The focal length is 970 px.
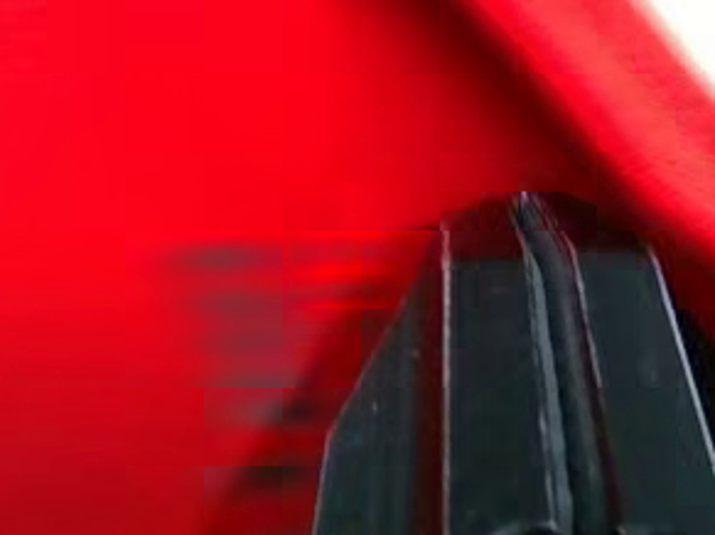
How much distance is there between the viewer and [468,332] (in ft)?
0.222

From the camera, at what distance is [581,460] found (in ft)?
0.200

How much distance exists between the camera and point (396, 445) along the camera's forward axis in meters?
0.064

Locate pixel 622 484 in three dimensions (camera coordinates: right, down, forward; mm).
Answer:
(16, 13, 59)

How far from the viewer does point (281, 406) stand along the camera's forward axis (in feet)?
0.273

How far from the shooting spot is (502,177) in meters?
0.091

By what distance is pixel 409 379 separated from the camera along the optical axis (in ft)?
0.220

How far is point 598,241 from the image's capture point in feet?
0.236

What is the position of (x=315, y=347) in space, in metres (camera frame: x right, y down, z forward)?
(-0.003, 0.007, 0.085)

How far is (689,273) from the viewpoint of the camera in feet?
0.247

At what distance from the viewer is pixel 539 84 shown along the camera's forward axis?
90 millimetres

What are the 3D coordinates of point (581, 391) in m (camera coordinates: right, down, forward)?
(0.015, 0.008, 0.064)
